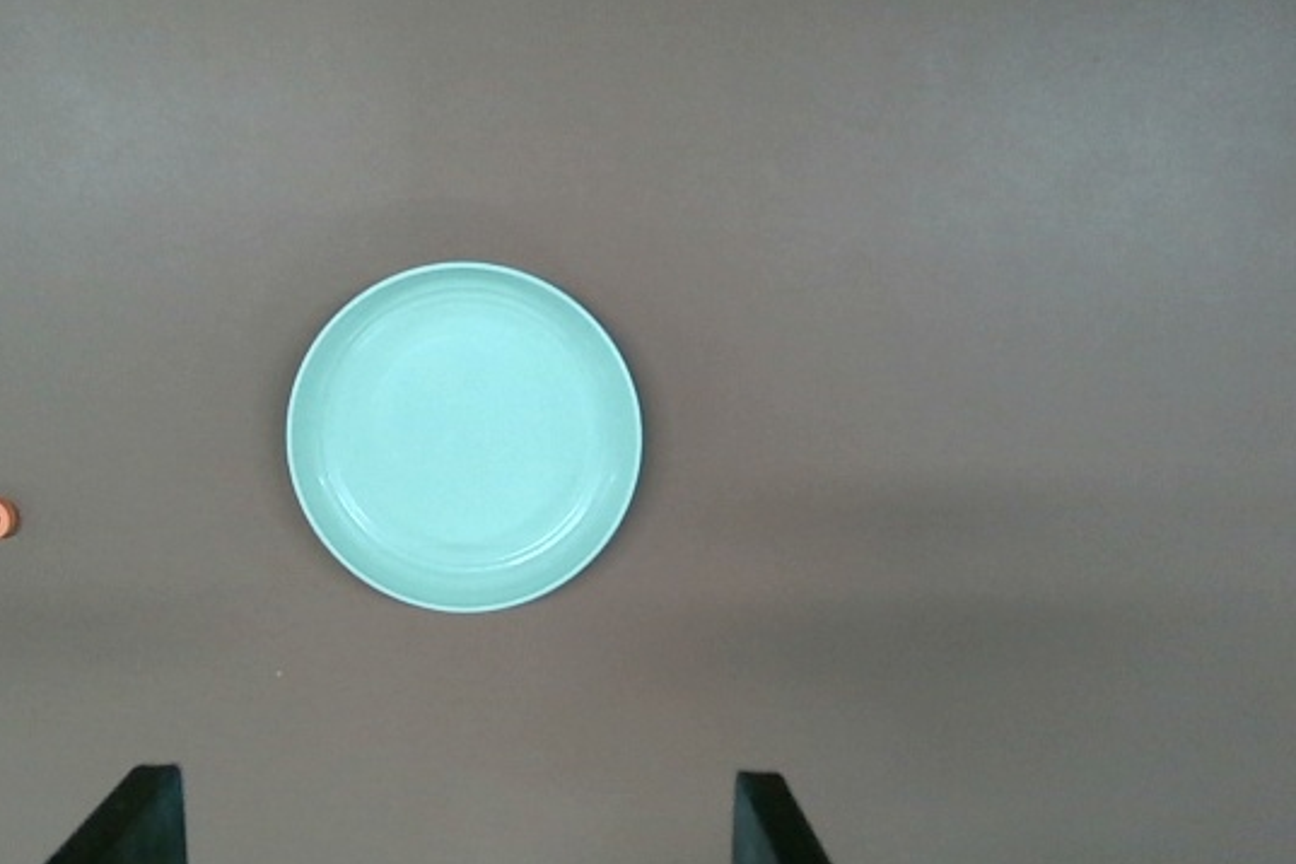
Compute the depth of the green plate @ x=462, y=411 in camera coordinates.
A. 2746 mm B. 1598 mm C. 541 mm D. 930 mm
C.
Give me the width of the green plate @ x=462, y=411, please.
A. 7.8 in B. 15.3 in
A.
